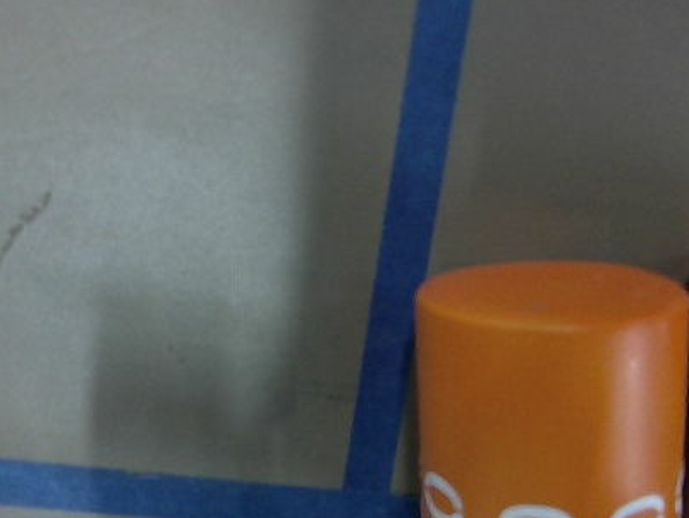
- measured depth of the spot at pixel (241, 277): 0.155 m
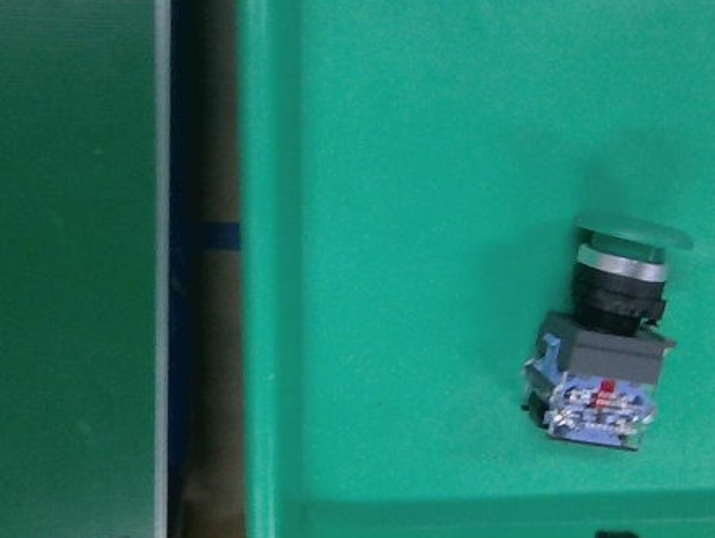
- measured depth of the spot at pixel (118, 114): 0.189 m
